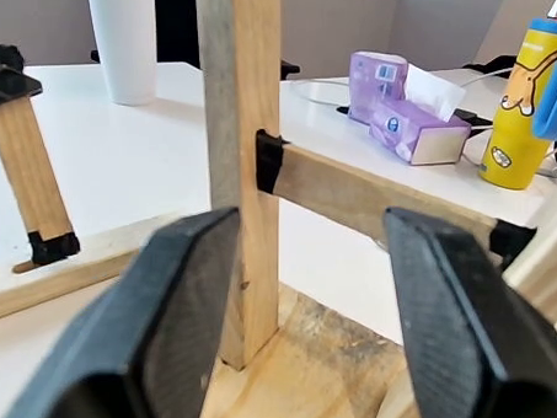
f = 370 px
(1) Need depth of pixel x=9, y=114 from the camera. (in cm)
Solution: 21.5 cm
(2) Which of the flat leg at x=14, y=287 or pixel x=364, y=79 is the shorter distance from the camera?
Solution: the flat leg at x=14, y=287
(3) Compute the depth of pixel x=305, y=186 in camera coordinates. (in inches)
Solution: 6.3 in
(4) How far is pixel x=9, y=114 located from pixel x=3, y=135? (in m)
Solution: 0.012 m
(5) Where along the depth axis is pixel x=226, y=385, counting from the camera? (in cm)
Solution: 18.9 cm
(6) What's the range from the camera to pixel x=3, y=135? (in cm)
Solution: 21.6 cm
